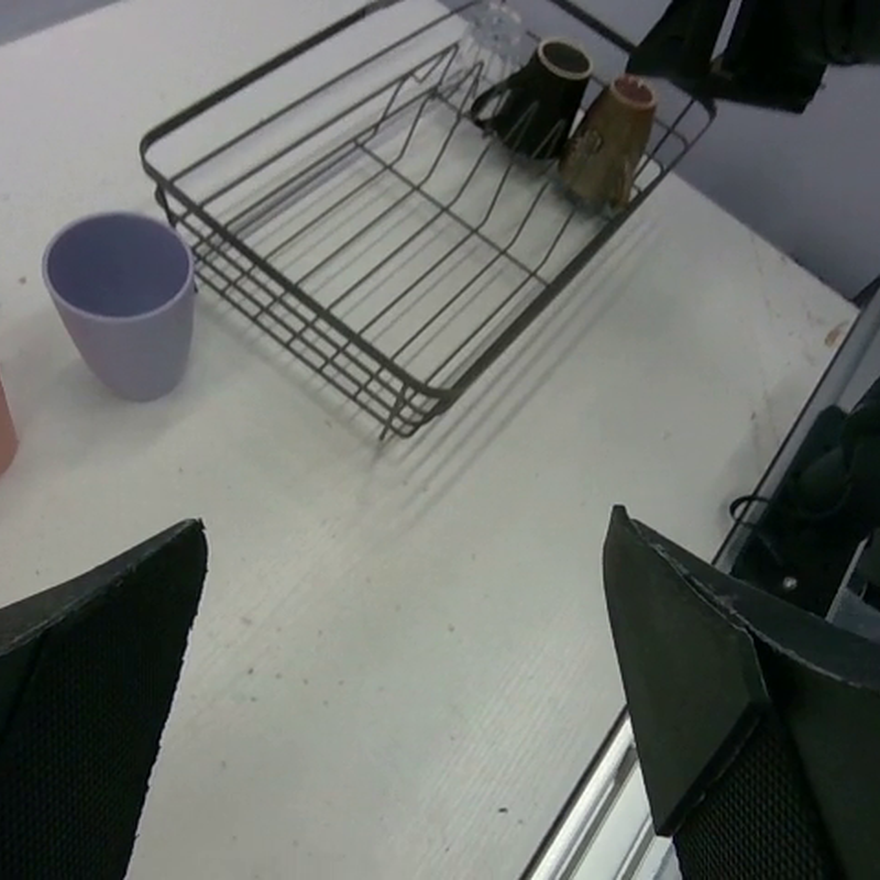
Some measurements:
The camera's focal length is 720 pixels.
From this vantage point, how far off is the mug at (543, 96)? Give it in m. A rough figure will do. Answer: Its depth is about 0.59 m.
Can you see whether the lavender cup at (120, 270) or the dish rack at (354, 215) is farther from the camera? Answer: the dish rack
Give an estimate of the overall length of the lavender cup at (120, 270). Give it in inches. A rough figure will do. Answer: That's around 4 in.
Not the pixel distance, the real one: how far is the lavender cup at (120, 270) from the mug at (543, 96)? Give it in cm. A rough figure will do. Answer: They're about 37 cm apart.
